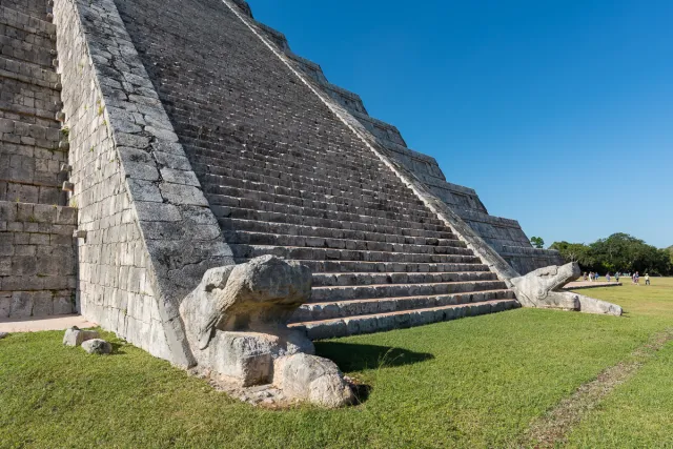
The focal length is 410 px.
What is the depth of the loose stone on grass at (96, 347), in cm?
432.4
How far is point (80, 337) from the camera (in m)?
4.66
